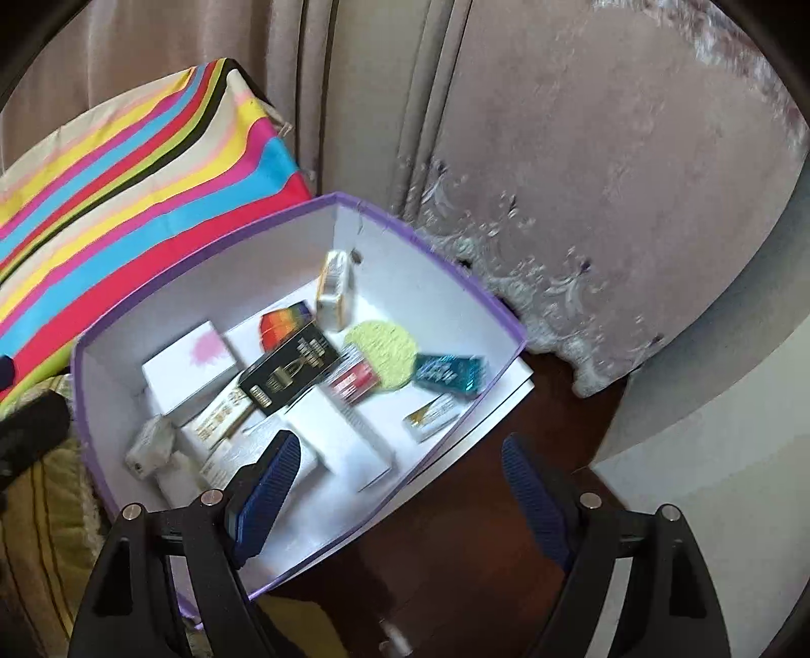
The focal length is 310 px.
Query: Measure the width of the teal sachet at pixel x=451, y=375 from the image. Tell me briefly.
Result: 0.033 m or so.
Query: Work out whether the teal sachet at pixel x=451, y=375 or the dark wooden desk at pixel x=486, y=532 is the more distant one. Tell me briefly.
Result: The dark wooden desk, by depth.
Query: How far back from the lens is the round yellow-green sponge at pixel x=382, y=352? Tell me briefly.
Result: Around 0.310 m.
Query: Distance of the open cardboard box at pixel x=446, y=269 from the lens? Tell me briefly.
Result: Close to 0.258 m.
